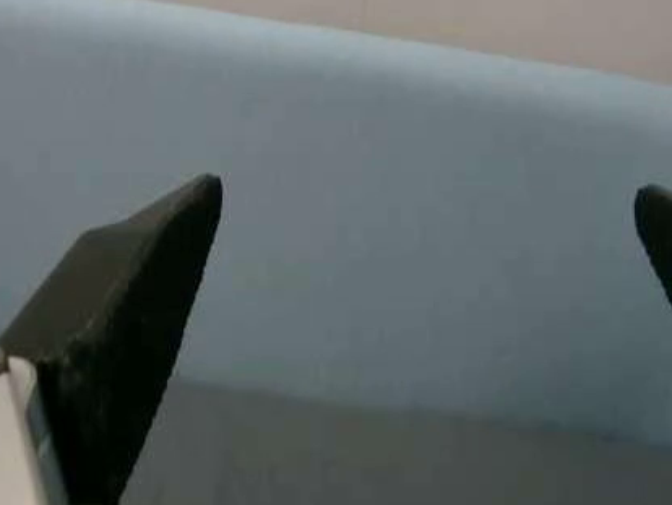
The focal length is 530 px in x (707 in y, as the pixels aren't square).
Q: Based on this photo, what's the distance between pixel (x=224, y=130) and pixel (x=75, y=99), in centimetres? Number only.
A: 11.3
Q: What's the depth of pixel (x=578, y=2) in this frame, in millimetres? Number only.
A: 473
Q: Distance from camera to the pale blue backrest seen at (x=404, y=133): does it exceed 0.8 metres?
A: no
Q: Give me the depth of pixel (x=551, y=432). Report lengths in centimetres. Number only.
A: 47.8
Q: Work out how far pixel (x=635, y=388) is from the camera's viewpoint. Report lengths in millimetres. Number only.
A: 445
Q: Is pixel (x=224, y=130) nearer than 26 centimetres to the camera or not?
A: no
